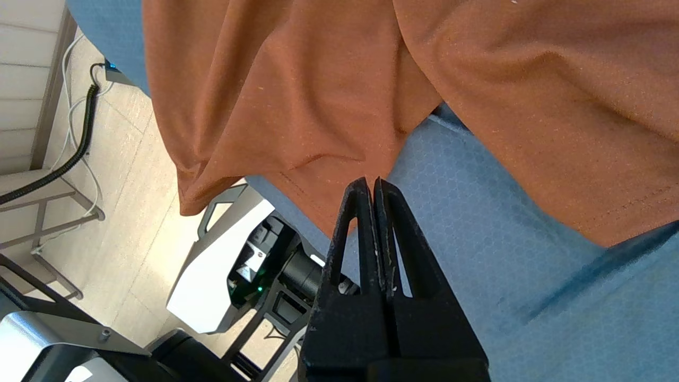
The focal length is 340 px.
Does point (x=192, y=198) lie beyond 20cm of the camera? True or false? True.
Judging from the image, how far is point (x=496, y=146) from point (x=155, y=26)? 27.7cm.
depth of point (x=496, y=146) 19.9cm.
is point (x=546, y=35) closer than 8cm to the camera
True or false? False.
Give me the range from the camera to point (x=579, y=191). 19.5cm.
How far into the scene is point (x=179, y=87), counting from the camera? 28.9cm.
